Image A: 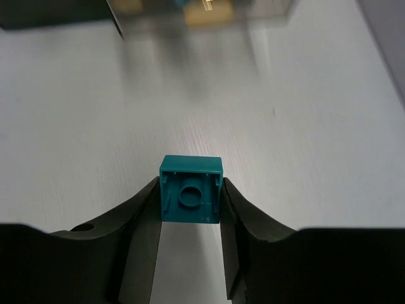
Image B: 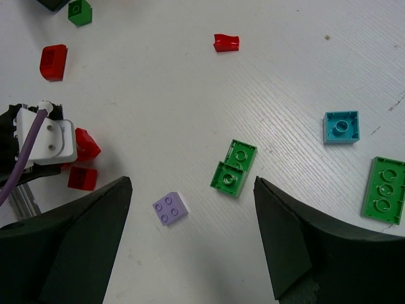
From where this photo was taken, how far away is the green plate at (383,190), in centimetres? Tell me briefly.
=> Approximately 25.4 centimeters.
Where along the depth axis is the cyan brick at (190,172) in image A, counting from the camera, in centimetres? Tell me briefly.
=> Roughly 11.9 centimeters.
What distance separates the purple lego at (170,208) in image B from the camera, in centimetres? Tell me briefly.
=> I'd estimate 30.9 centimeters.
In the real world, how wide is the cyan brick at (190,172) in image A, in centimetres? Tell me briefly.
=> 3.0 centimeters wide.
